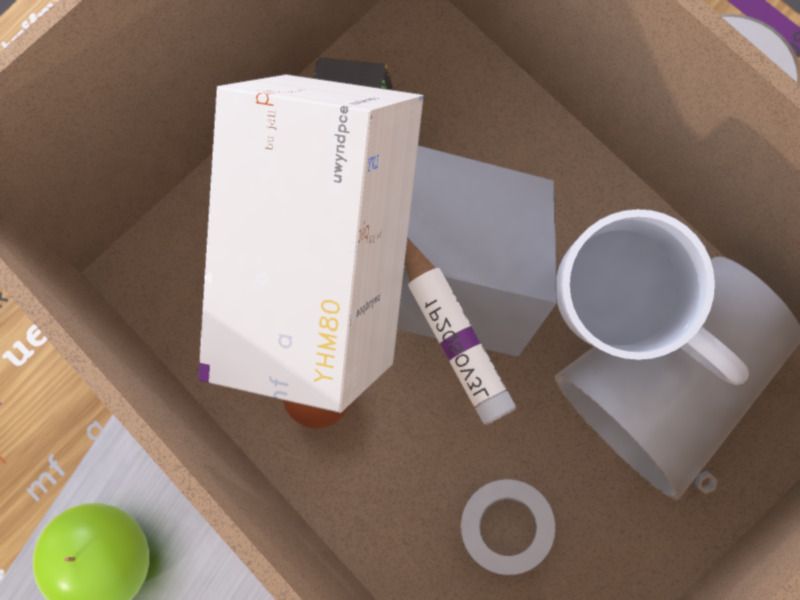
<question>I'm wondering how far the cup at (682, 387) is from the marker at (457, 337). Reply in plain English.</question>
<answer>The distance of the marker at (457, 337) from the cup at (682, 387) is about 5.0 inches.</answer>
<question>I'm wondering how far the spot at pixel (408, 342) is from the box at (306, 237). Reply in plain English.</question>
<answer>The distance of the box at (306, 237) from the spot at pixel (408, 342) is about 8.9 inches.</answer>
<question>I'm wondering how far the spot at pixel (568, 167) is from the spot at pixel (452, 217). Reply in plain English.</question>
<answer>The distance of the spot at pixel (452, 217) from the spot at pixel (568, 167) is about 5.9 inches.</answer>
